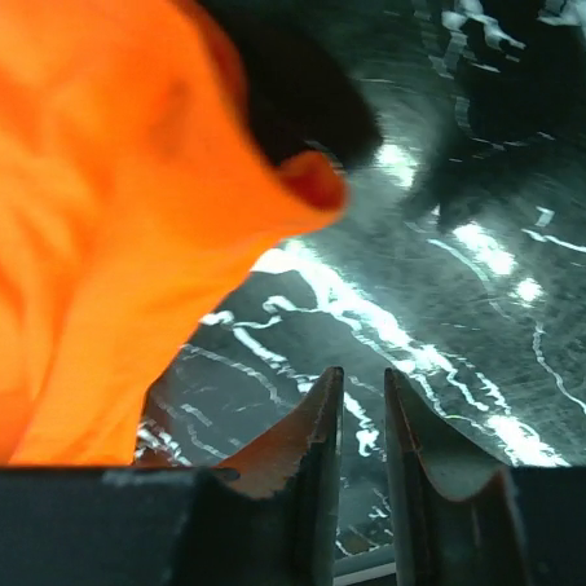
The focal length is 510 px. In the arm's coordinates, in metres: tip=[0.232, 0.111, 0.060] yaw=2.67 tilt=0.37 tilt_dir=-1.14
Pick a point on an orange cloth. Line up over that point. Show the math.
Orange cloth: at (118, 201)
Spot straight below the gripper: (405, 284)
Gap right in the image ≈ -0.096 m
Gap up in the image ≈ 0.034 m
Image right, in the arm's axes = (cos(yaw), sin(yaw)) = (cos(2.67), sin(2.67)) = (-0.891, 0.454)
Image up, in the arm's axes = (-sin(yaw), cos(yaw)) = (-0.454, -0.891)
Move = gap right · image right + gap up · image up = -0.096 · (-0.891, 0.454) + 0.034 · (-0.454, -0.891) = (0.070, -0.074) m
Target = tip + move = (0.232, 0.111) + (0.070, -0.074) = (0.302, 0.037) m
Distance to move = √(0.070² + (-0.074)²) = 0.102 m
Lined up before moving (within 0.02 m)? 0.102 ≥ 0.02, so no
